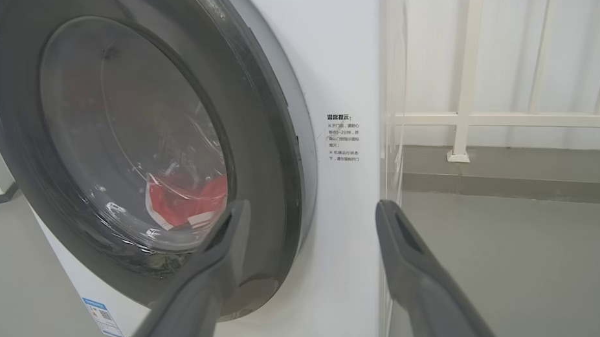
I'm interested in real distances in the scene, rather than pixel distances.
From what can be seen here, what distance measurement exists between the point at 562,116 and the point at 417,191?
46.8 centimetres

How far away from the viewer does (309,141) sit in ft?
0.94

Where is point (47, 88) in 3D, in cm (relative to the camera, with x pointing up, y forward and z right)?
(10.0, 38.2, -31.6)

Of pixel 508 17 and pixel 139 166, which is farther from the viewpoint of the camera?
pixel 508 17

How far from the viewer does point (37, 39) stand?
1.104 feet

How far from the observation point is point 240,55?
0.764 feet

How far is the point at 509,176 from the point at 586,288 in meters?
0.37

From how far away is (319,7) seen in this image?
248mm

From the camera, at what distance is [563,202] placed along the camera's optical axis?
2.903ft

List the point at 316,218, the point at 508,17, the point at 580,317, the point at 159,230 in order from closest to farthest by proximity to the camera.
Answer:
the point at 316,218
the point at 159,230
the point at 580,317
the point at 508,17

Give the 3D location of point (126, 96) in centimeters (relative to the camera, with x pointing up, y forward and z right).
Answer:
(9.4, 40.5, -22.6)

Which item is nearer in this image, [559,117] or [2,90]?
[2,90]

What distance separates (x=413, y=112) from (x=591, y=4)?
0.53 m

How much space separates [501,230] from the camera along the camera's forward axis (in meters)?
0.82

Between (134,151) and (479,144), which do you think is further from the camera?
(479,144)

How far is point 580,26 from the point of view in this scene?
785 mm

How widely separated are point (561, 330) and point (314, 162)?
0.60m

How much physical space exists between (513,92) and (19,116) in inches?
44.47

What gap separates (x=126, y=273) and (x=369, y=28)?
42.7 cm

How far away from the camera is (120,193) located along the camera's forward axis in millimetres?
464

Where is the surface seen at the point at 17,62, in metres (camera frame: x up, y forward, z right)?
(0.124, 0.352, -0.331)

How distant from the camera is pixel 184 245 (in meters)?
0.42

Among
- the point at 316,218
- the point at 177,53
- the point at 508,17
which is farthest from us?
the point at 508,17
